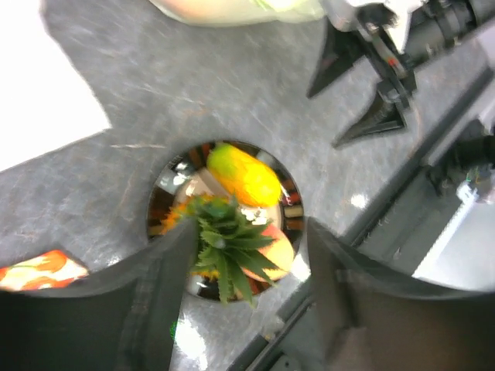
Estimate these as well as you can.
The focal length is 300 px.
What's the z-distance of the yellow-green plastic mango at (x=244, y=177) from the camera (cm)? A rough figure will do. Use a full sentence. The distance between the lens and the yellow-green plastic mango at (x=244, y=177) is 39 cm.
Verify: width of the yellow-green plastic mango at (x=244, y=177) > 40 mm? yes
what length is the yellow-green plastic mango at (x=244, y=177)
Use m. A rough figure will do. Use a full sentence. The estimate for the length of the yellow-green plastic mango at (x=244, y=177) is 0.11 m.
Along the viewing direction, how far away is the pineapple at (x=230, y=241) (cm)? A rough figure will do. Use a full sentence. In this image, the depth of the pineapple at (x=230, y=241) is roughly 29 cm.
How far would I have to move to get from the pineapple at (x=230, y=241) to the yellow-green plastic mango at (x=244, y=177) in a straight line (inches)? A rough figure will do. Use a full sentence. The estimated distance from the yellow-green plastic mango at (x=244, y=177) to the pineapple at (x=230, y=241) is 5 in.
